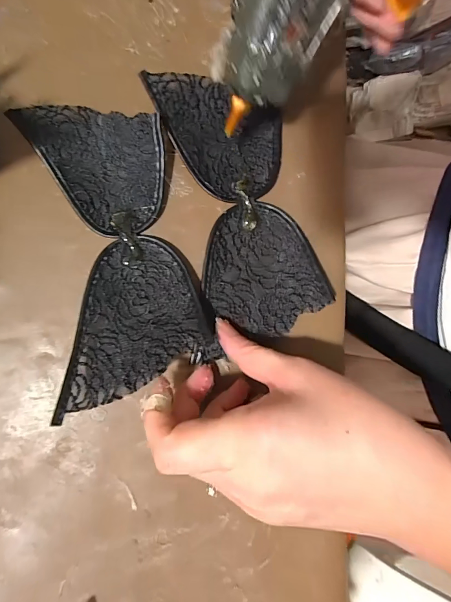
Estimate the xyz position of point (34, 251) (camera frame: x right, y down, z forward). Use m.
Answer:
(-0.136, -0.038, 0.243)

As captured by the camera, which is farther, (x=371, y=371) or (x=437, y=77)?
(x=437, y=77)

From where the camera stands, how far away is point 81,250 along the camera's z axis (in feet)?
0.808

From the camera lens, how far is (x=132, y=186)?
248mm

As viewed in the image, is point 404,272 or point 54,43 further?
point 404,272

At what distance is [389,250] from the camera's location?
1.147 ft

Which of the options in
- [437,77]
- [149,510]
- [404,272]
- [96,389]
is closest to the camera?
[96,389]

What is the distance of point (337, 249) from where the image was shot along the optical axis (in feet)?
0.906

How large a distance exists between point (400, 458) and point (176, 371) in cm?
12.9

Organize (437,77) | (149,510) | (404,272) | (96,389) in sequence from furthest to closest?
1. (437,77)
2. (404,272)
3. (149,510)
4. (96,389)

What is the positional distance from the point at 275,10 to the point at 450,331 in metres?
0.279

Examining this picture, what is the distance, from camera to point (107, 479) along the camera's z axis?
0.817 ft

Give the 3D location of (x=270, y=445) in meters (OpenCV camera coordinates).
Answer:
(0.018, 0.060, 0.185)

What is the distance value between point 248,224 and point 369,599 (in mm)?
285

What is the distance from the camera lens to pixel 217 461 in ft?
0.610

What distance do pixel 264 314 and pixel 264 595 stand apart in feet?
0.510

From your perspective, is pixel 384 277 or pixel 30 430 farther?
pixel 384 277

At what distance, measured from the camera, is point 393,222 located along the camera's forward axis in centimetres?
35.8

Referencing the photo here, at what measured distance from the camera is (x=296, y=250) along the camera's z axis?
10.25 inches

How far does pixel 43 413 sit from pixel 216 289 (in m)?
0.135

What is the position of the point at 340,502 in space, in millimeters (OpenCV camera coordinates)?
(49, 84, 194)

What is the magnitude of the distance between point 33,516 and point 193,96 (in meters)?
0.291

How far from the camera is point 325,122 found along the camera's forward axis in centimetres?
26.6
